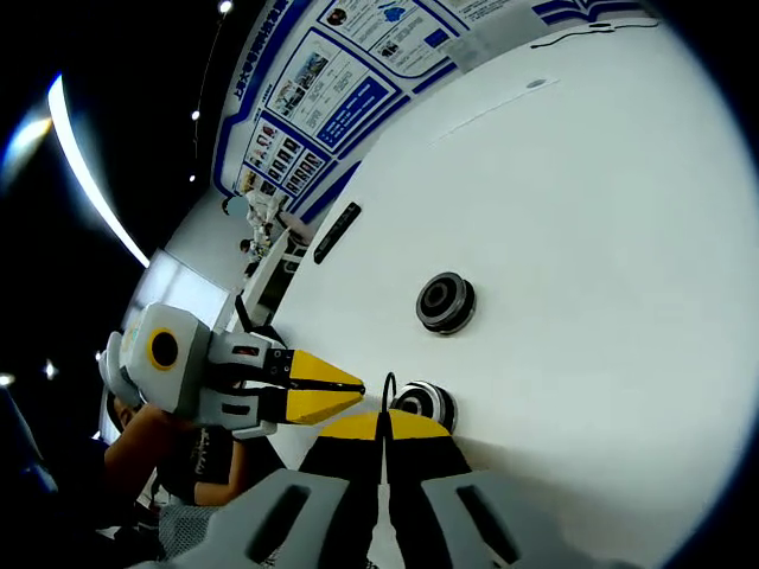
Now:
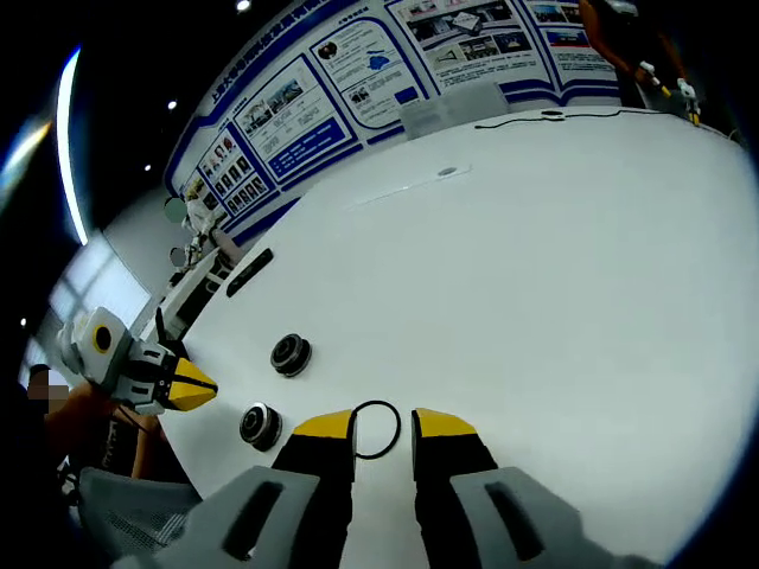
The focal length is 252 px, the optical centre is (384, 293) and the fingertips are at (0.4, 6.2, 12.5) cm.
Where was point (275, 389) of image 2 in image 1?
[430, 357]
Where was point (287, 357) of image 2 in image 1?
[447, 307]
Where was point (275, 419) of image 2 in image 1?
[449, 402]
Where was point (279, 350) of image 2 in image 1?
[430, 299]
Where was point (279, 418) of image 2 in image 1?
[452, 400]
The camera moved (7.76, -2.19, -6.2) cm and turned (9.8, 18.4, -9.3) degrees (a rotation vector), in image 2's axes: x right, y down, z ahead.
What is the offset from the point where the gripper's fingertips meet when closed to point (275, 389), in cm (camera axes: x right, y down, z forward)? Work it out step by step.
In image 1: (430, 357)
Lens distortion: too large to triangulate
Estimated depth ≈ 22.6 cm
Right of the camera ≈ -11.1 cm
Down from the camera ≈ 9.8 cm
From the fingertips = (right, down, depth) - fingertips = (-11.1, 9.8, 22.6) - (0.4, 6.2, 12.5) = (-11.5, 3.6, 10.1) cm
Would closing now pinch that exact spot? no
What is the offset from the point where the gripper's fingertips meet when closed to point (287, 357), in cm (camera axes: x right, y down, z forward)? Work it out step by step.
In image 1: (447, 307)
Lens distortion: too large to triangulate
Estimated depth ≈ 22.2 cm
Right of the camera ≈ -9.2 cm
Down from the camera ≈ 6.1 cm
From the fingertips = (right, down, depth) - fingertips = (-9.2, 6.1, 22.2) - (0.4, 6.2, 12.5) = (-9.6, -0.1, 9.7) cm
Would closing now pinch that exact spot? no
